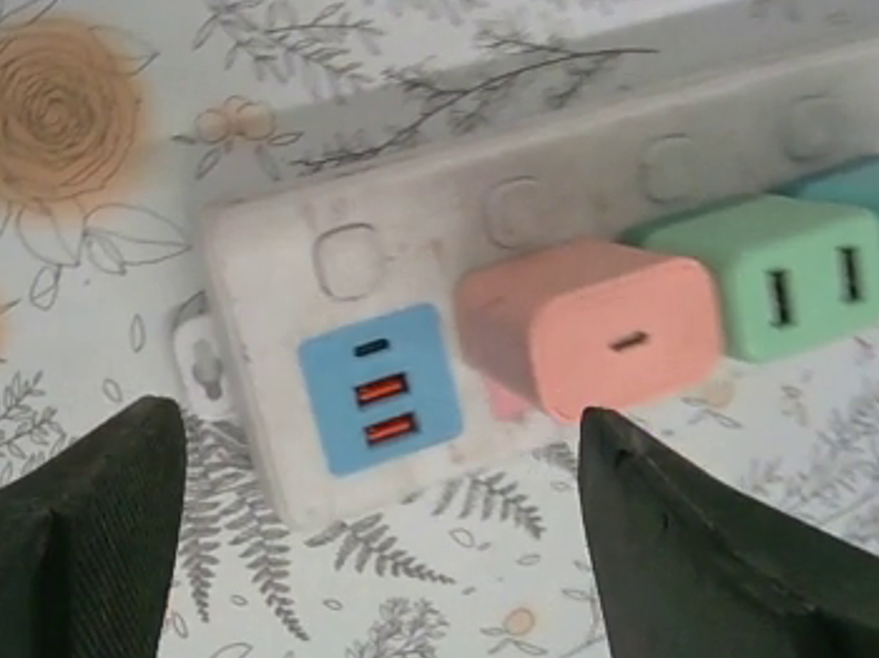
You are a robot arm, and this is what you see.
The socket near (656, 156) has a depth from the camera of 0.239 m.
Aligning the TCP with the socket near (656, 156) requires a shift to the right.
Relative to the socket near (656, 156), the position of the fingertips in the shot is lower.
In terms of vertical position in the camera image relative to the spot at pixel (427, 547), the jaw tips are further up.
